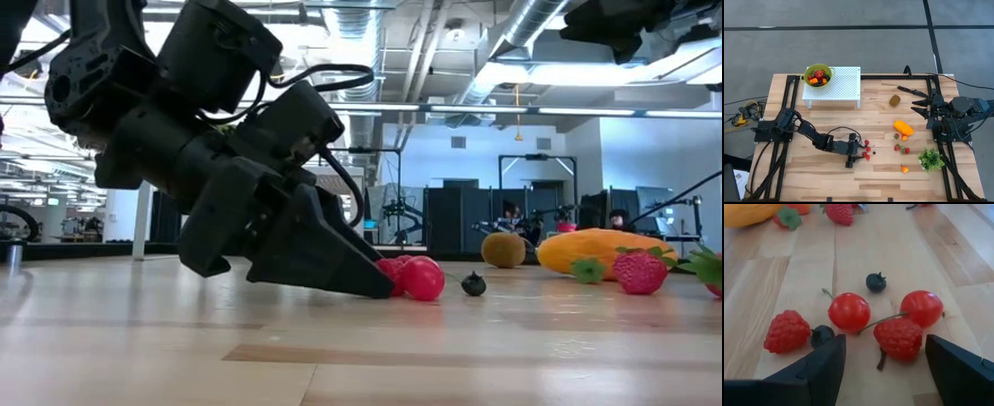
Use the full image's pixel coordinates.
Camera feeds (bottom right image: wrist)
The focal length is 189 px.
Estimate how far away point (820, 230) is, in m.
0.219
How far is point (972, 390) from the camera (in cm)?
6.6
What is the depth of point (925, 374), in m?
0.102
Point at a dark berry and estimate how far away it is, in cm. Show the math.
Pixel: (875, 281)
Endpoints: (866, 284), (886, 281)
Size in pixels = sqrt((886 - 866)^2 + (284 - 281)^2) = 20 px
Actual size ≈ 1.5 cm
Distance = focal length * actual size / size in pixels = 189 * 1.5 / 20 = 14.2 cm
